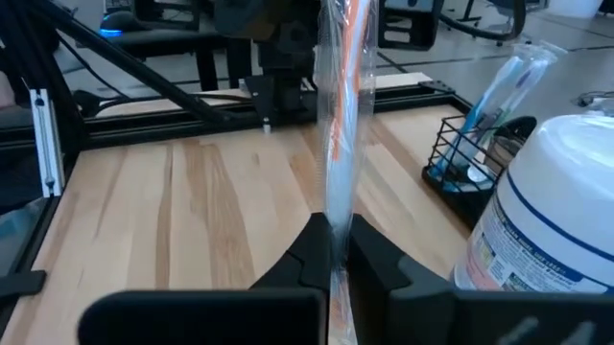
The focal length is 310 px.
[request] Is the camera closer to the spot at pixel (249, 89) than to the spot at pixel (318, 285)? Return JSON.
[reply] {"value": false}
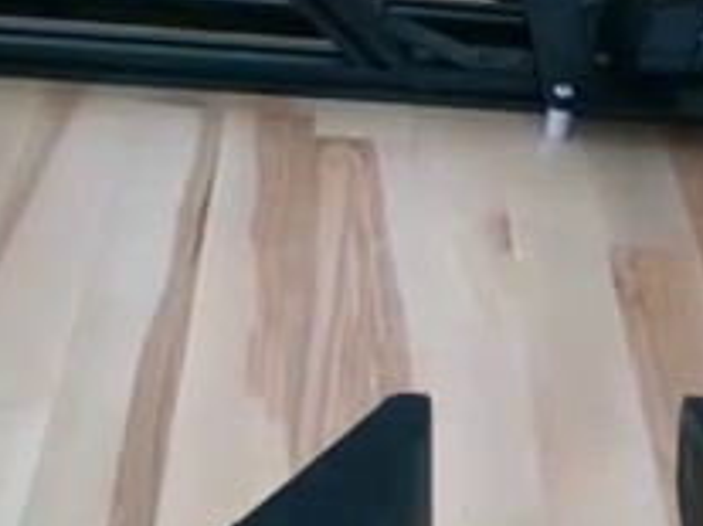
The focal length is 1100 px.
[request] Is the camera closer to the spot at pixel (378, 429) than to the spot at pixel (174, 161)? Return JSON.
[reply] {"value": true}
